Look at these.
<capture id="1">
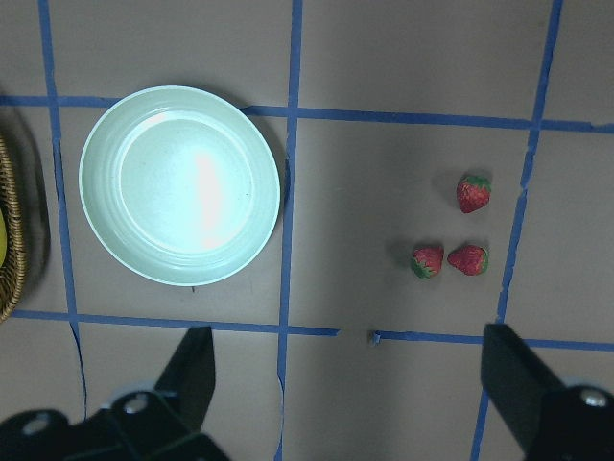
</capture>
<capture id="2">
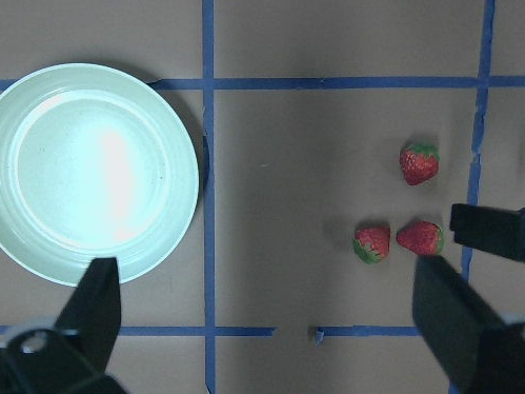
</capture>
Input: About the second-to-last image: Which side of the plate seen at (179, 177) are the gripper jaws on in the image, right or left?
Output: right
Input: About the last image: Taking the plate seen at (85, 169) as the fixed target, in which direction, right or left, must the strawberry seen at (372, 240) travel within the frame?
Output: left
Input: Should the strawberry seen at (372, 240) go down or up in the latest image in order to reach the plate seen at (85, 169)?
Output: up
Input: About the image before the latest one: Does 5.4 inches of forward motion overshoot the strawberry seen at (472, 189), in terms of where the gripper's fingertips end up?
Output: no
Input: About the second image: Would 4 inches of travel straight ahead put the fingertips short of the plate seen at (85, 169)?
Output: yes
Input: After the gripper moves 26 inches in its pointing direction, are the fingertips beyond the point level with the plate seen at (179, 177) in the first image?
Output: yes
